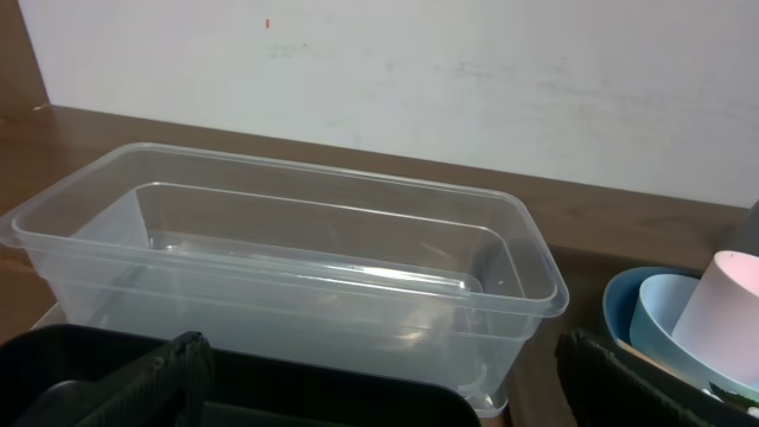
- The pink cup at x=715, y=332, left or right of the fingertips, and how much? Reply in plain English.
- Around 0.25 m right.
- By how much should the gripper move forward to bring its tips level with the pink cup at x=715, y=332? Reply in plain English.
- Around 0.14 m forward.
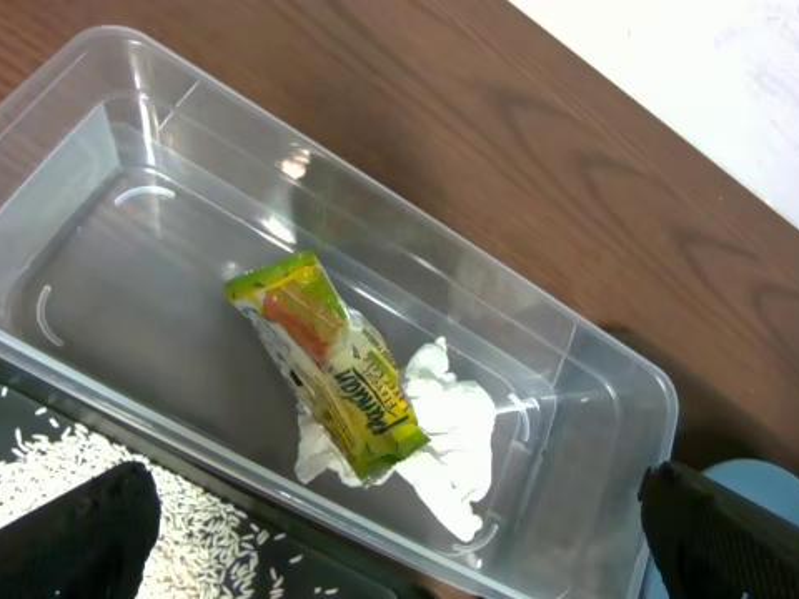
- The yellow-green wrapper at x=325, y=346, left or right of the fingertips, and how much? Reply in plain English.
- Around 0.04 m left.
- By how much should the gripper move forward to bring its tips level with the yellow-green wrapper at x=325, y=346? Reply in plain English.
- Around 0.18 m forward.
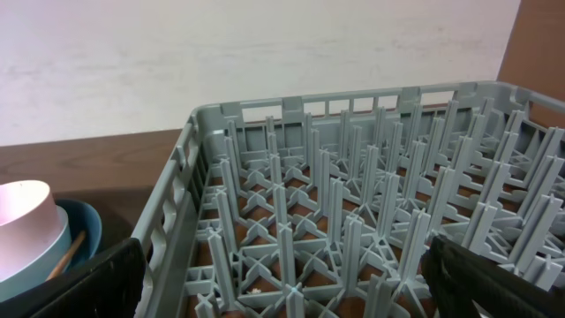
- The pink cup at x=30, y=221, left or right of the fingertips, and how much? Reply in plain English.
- Around 0.22 m left.
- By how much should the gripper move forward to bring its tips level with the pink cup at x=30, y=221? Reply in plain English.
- Around 0.13 m forward.
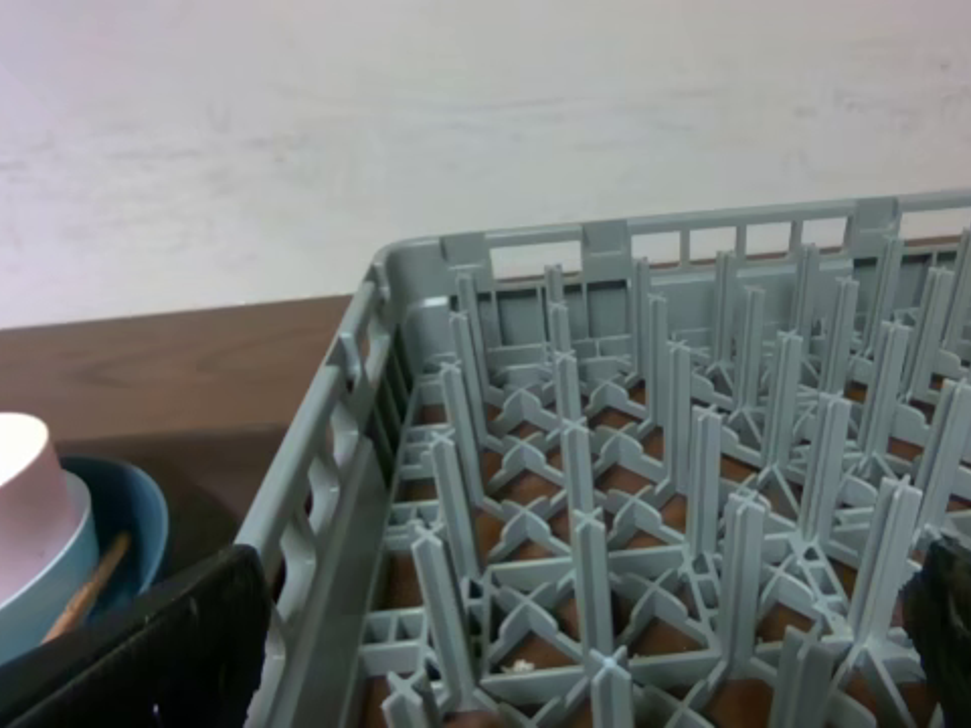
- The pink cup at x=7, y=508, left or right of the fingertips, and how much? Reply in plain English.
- Around 0.22 m left.
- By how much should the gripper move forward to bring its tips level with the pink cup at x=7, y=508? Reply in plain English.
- Around 0.13 m forward.
